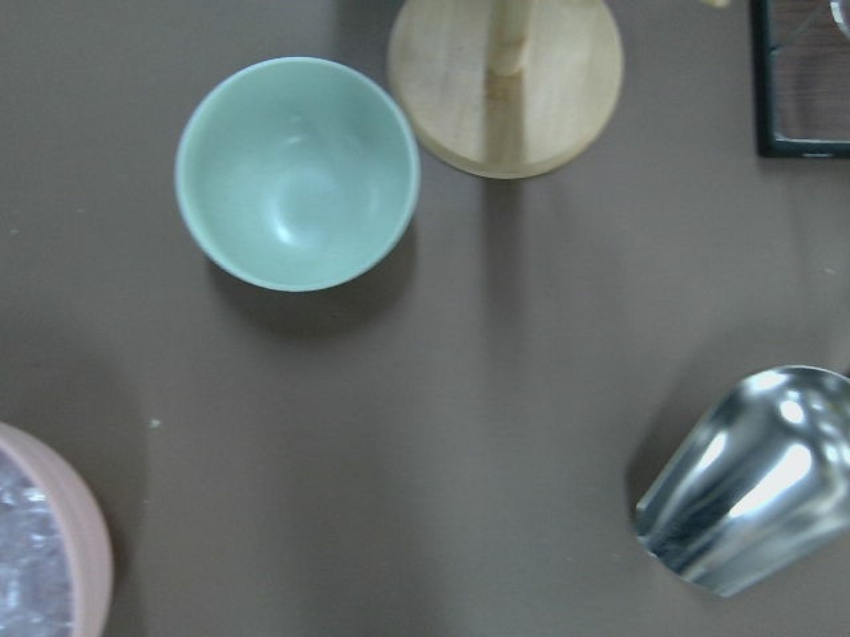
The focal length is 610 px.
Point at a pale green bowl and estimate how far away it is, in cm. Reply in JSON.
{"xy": [296, 171], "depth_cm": 39.4}
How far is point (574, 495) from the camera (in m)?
0.379
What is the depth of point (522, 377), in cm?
38.6
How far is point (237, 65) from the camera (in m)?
0.407
